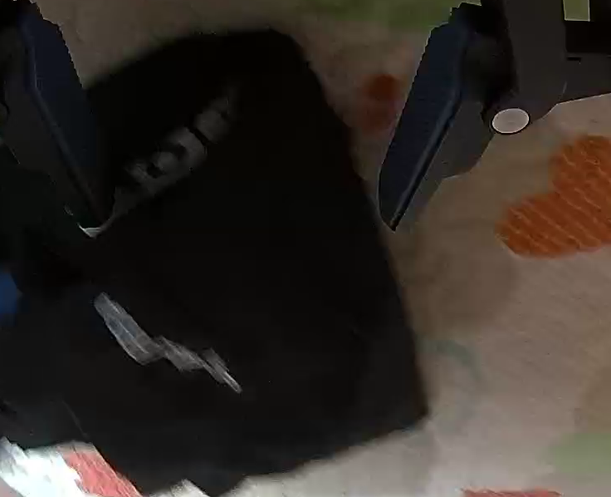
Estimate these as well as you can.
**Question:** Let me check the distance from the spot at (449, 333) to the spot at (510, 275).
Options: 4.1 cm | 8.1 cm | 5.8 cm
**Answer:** 4.1 cm

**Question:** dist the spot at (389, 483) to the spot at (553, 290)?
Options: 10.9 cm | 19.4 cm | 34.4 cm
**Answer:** 19.4 cm

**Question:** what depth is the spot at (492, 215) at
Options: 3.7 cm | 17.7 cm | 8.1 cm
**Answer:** 17.7 cm

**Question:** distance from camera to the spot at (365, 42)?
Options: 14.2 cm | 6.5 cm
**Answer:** 14.2 cm

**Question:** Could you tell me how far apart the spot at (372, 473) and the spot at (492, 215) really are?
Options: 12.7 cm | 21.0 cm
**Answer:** 21.0 cm

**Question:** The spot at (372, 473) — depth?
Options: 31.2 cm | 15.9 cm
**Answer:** 31.2 cm

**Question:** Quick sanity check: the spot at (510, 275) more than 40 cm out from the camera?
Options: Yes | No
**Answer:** No

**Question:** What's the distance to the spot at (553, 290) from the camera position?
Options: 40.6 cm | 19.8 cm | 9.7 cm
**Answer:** 19.8 cm

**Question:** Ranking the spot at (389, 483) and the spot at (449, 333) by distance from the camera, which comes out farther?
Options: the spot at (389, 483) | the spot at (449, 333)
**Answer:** the spot at (389, 483)

